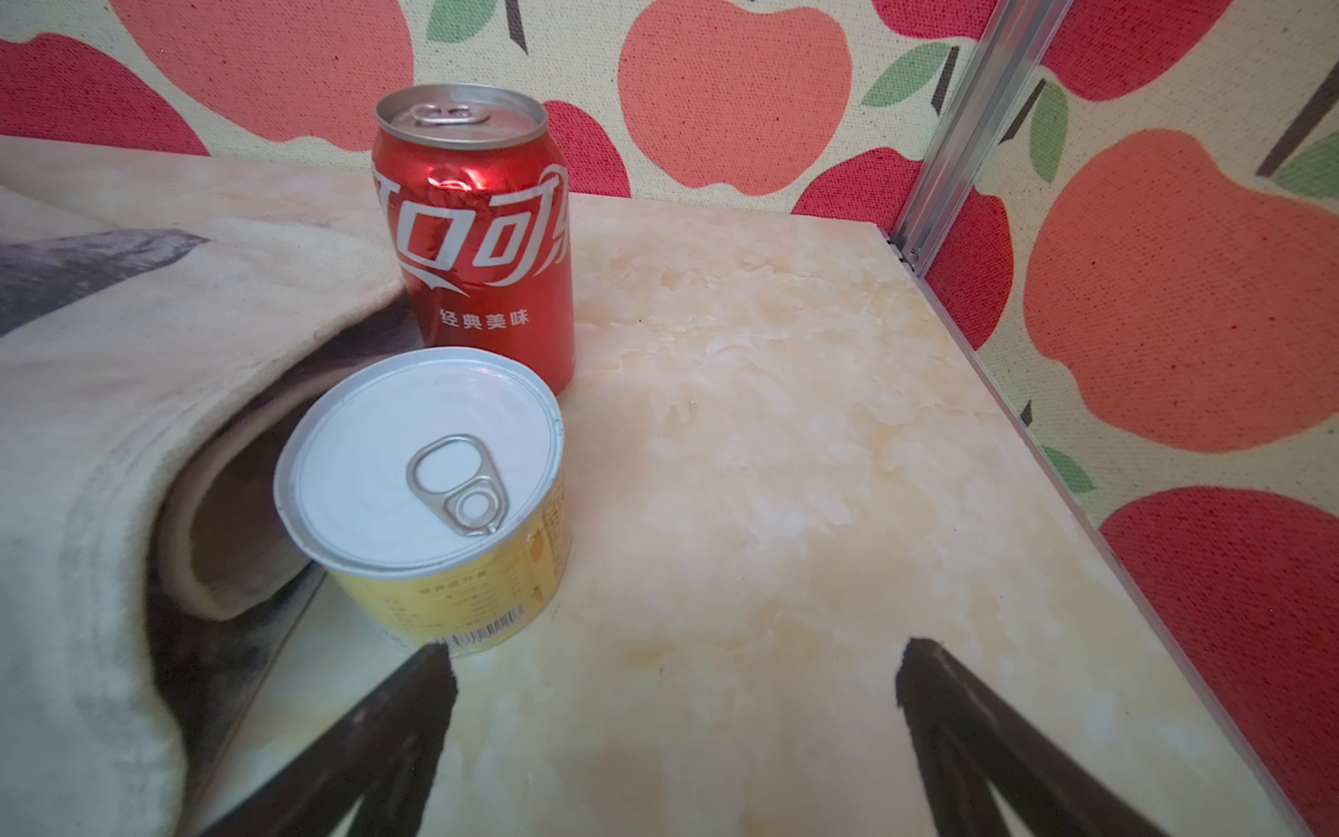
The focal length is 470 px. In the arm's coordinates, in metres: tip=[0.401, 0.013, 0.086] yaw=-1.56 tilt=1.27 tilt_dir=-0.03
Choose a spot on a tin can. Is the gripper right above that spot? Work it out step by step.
Tin can: at (467, 158)
Where the gripper would land: (642, 758)
Offset right in the image ≈ -0.074 m
Offset up in the image ≈ 0.125 m
Image right, in the arm's axes = (cos(yaw), sin(yaw)) = (cos(-1.56), sin(-1.56)) = (0.011, -1.000)
Image up, in the arm's axes = (-sin(yaw), cos(yaw)) = (1.000, 0.011)
Move = offset right × image right + offset up × image up = -0.074 × (0.011, -1.000) + 0.125 × (1.000, 0.011) = (0.124, 0.075) m
New position = tip + move = (0.401, 0.013) + (0.124, 0.075) = (0.525, 0.088) m
Length of the move = √(0.124² + 0.075²) = 0.145 m
Lined up (within 0.02 m)? 0.145 ≥ 0.02, so no
